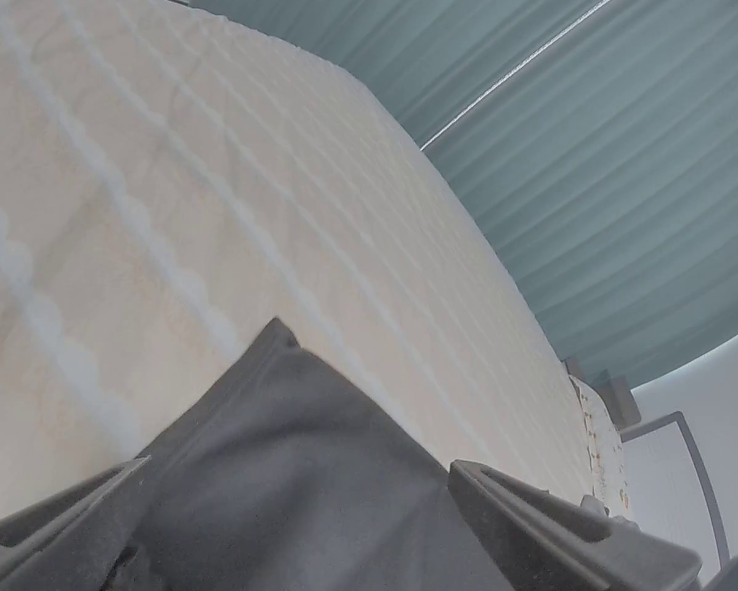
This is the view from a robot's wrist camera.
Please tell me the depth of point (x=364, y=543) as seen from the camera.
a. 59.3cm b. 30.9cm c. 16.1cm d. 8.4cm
c.

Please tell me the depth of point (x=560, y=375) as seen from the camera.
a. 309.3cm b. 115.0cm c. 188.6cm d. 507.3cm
b.

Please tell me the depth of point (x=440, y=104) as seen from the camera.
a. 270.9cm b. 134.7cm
b.

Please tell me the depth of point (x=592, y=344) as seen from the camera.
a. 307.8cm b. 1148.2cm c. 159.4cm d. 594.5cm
c.

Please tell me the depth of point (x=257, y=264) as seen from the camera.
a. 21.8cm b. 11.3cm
a.

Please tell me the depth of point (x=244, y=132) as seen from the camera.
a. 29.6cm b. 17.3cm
a.

